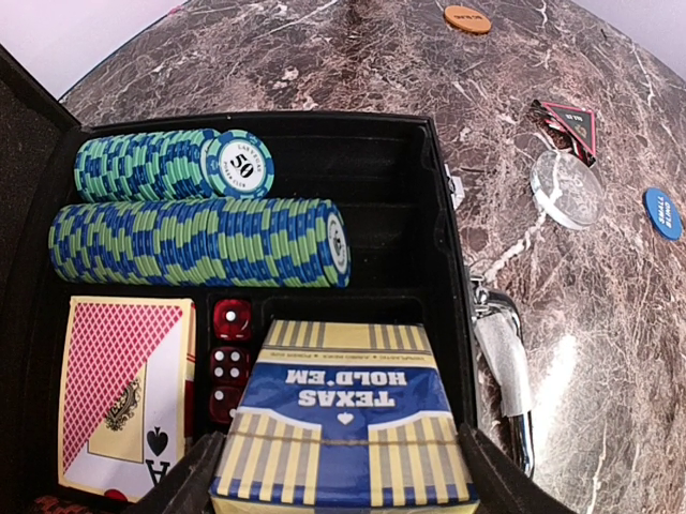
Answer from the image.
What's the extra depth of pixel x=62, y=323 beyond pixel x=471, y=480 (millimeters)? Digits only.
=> 71
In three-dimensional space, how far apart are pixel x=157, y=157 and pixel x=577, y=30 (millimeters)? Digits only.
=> 494
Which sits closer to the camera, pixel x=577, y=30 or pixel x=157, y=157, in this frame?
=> pixel x=157, y=157
